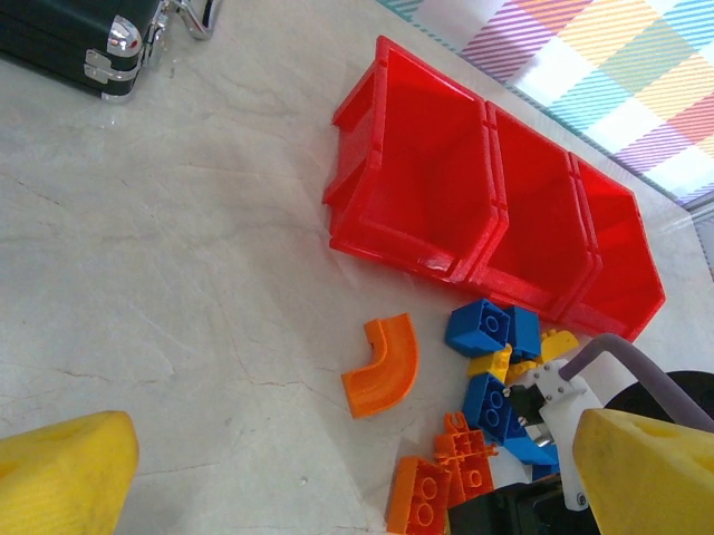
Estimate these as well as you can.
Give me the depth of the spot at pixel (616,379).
49 cm.
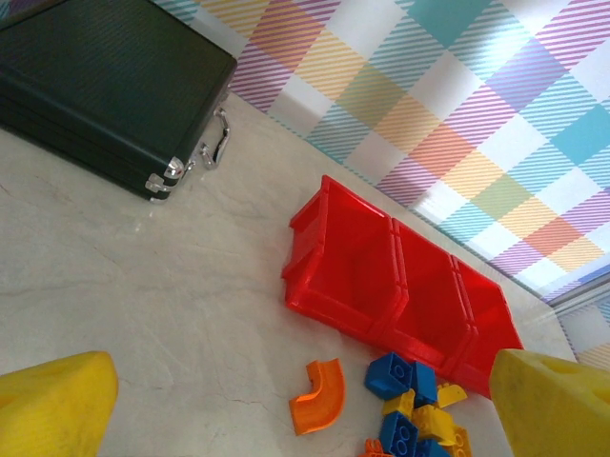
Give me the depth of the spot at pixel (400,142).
70 cm.
